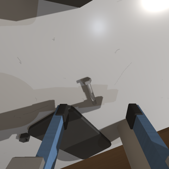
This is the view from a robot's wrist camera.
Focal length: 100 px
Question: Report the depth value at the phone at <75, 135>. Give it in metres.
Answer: ~0.168 metres

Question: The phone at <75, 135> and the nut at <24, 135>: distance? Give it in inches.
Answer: ~2.9 inches

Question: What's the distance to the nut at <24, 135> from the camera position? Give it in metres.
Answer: ~0.150 metres

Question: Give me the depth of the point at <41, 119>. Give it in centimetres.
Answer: ~14.2 centimetres

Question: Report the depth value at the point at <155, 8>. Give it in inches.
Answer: ~3.6 inches

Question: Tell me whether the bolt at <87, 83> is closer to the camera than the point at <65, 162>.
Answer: yes

